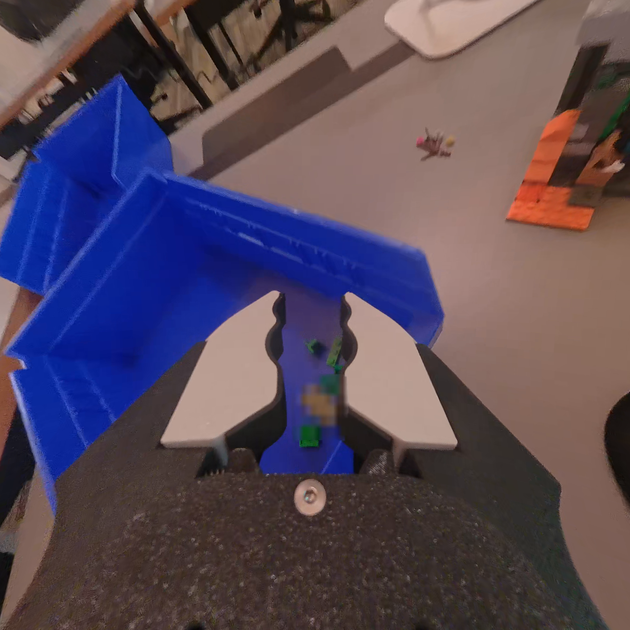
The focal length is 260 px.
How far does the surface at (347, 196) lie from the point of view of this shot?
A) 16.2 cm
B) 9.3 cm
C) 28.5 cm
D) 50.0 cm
C

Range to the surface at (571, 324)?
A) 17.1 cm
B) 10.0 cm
A

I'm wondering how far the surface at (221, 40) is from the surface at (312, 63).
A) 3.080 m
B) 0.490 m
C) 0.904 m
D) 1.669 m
A

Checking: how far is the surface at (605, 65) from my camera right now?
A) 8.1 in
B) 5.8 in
B

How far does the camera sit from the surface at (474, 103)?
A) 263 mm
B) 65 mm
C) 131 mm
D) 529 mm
A

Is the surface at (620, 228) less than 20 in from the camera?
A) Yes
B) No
A

